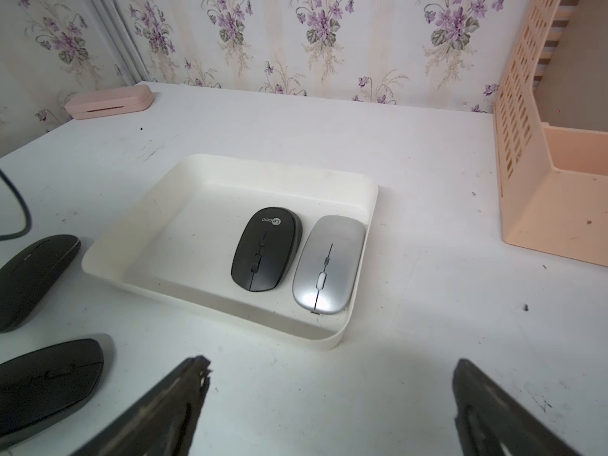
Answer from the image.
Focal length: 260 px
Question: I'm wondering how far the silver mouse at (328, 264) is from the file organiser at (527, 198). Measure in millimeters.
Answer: ~189 millimeters

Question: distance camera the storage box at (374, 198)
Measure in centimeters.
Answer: ~28.8 centimeters

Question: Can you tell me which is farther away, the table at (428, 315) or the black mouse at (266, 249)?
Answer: The black mouse

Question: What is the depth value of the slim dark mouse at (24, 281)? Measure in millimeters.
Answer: ~286 millimeters

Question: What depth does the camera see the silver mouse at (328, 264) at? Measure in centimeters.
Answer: ~24.6 centimeters

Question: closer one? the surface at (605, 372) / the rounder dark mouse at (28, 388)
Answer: The surface at (605, 372)

